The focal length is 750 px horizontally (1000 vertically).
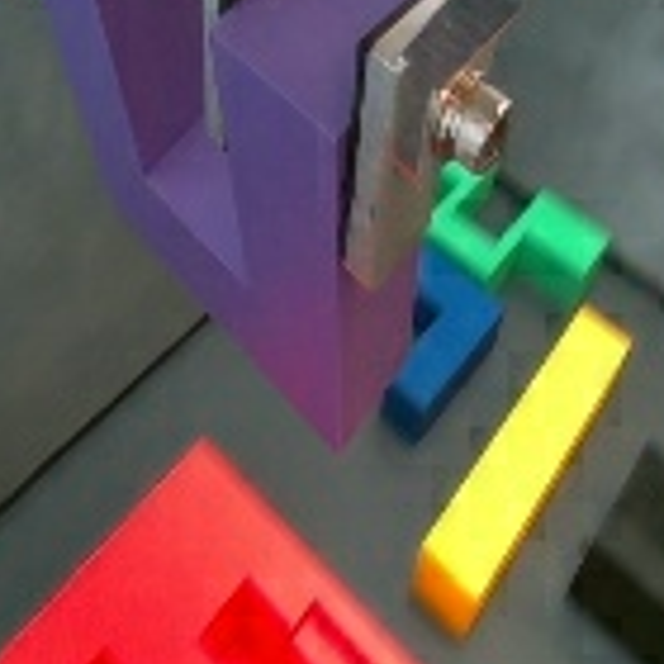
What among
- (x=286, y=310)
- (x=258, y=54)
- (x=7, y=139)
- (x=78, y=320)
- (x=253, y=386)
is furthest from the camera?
(x=253, y=386)

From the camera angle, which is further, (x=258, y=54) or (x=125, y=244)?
(x=125, y=244)

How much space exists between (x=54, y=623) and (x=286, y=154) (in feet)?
0.935

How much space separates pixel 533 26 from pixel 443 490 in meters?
0.341

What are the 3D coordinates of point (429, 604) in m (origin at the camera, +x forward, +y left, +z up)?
(0.441, -0.056, -0.119)

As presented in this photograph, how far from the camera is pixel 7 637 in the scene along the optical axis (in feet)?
1.310

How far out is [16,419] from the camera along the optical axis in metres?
0.442

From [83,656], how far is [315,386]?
0.725 feet

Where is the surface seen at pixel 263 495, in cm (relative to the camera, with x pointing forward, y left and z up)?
(46.9, 4.4, -7.7)

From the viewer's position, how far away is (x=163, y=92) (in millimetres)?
193

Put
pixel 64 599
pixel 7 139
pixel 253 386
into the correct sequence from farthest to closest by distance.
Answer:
pixel 253 386, pixel 7 139, pixel 64 599

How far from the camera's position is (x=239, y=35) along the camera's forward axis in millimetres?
129

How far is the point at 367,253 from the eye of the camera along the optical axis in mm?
134

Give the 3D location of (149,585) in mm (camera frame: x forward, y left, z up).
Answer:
(369, 92, -96)

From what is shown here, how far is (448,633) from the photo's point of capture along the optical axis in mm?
435

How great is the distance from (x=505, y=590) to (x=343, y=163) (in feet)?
1.216

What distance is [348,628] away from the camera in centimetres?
37.1

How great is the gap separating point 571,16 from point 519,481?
0.344 metres

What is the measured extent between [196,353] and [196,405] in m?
0.036

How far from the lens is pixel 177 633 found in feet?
1.175

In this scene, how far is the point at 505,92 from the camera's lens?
0.667m

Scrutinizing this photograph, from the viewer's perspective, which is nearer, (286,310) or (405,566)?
(286,310)
